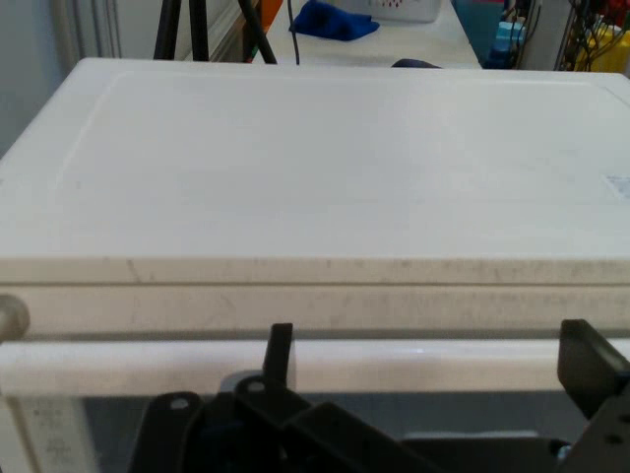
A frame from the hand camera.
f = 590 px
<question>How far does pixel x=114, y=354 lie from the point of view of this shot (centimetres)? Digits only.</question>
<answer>26.5</answer>
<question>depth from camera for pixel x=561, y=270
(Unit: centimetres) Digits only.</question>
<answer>31.6</answer>
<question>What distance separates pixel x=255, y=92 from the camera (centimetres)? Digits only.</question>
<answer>49.2</answer>
